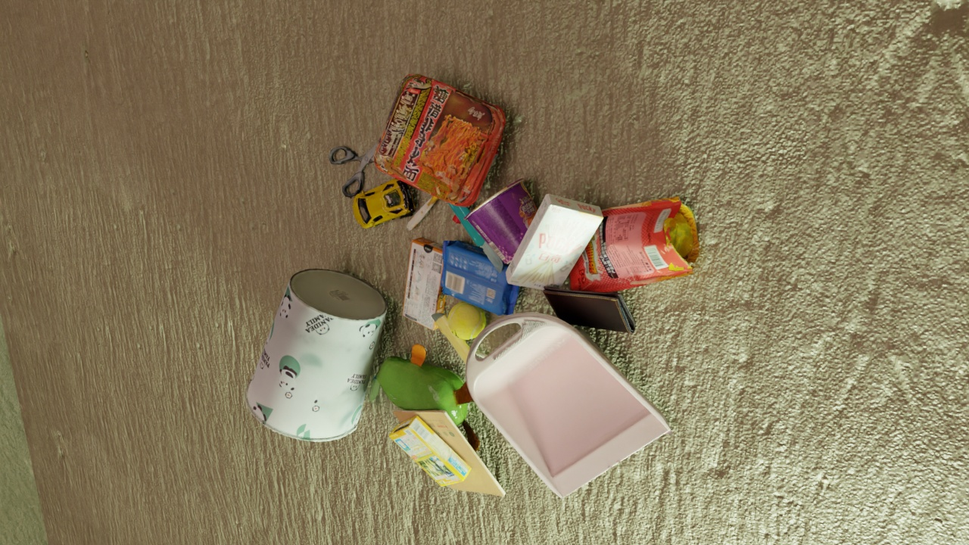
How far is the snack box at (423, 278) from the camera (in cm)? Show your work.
Endpoints: (430, 240), (421, 325)
Real size ≈ 15.2 cm
Apparent size = √((430 − 421)² + (325 − 240)²) = 85 px
Focal length ≈ 690 px
Depth = focal length × real size / apparent size = 690 × 15.2 / 85 = 123.4 cm
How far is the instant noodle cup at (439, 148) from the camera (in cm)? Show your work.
Endpoints: (388, 118), (492, 163)
Real size ≈ 17.8 cm
Apparent size = √((492 − 388)² + (163 − 118)²) = 113 px
Depth = focal length × real size / apparent size = 690 × 17.8 / 113 = 108.7 cm
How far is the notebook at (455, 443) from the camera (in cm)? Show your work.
Endpoints: (393, 411), (505, 494)
Real size ≈ 24.9 cm
Apparent size = √((505 − 393)² + (494 − 411)²) = 139 px
Depth = focal length × real size / apparent size = 690 × 24.9 / 139 = 123.6 cm
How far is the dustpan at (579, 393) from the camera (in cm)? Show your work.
Endpoints: (493, 322), (617, 464)
Real size ≈ 28.4 cm
Apparent size = √((617 − 493)² + (464 − 322)²) = 189 px
Depth = focal length × real size / apparent size = 690 × 28.4 / 189 = 103.7 cm
